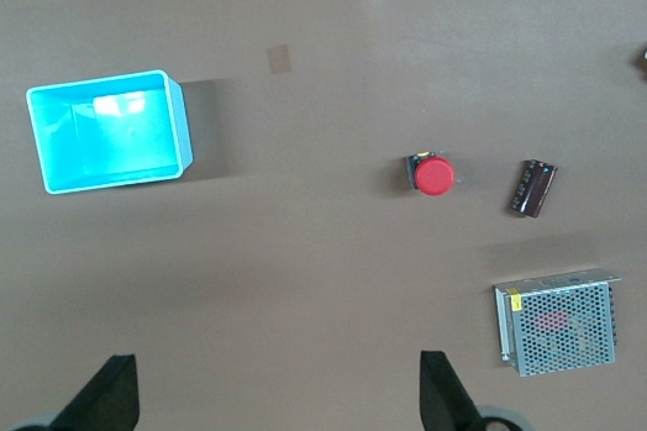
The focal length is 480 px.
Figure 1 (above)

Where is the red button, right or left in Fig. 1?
right
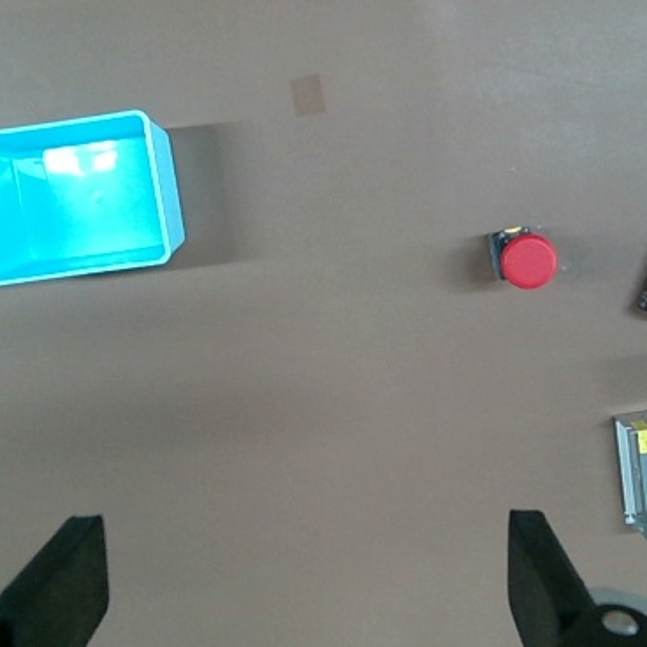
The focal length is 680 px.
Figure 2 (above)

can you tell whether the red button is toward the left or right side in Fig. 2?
right
